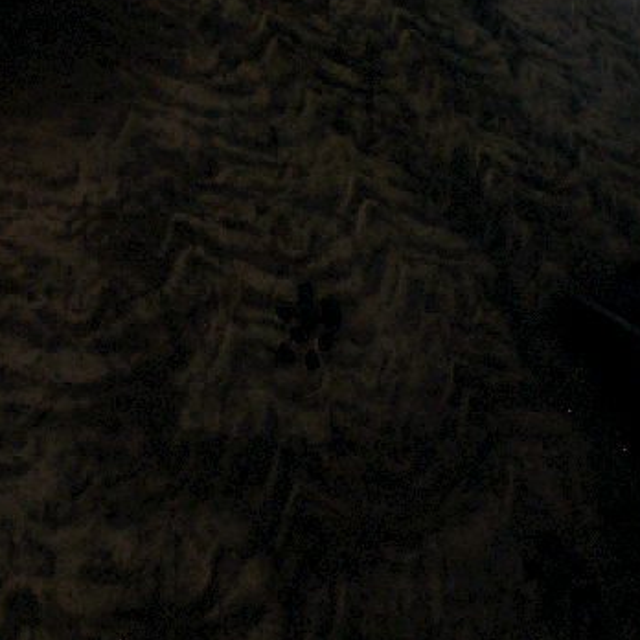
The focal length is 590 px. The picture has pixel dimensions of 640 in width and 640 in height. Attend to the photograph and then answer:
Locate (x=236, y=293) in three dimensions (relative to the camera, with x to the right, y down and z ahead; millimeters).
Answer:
(-484, -155, 3291)

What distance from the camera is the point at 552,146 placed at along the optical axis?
559 centimetres

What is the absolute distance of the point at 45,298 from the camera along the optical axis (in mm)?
2679

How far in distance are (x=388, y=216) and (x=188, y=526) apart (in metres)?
2.46

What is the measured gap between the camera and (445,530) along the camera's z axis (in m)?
3.51

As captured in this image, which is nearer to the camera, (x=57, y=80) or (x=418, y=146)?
(x=57, y=80)

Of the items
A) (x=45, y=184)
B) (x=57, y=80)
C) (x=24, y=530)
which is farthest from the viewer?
(x=57, y=80)

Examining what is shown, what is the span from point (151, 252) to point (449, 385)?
6.62 ft

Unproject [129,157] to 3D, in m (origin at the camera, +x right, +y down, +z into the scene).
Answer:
(-1.10, -0.94, 3.21)

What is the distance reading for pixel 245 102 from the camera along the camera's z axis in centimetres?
382

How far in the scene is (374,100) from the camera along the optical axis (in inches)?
178

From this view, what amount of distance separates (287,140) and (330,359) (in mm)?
1509

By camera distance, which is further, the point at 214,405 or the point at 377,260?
the point at 377,260

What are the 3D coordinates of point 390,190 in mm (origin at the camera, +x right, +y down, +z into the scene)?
(467, -915, 4223)

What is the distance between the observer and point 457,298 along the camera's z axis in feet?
13.9

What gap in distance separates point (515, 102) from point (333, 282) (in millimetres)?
3000

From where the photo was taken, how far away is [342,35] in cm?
461

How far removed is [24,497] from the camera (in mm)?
2376

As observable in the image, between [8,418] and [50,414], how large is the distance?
182 millimetres

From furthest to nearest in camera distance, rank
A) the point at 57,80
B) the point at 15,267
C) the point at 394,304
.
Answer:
the point at 394,304 → the point at 57,80 → the point at 15,267

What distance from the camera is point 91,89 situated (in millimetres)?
3219

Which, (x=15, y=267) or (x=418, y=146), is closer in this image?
(x=15, y=267)

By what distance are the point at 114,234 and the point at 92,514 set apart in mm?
1415
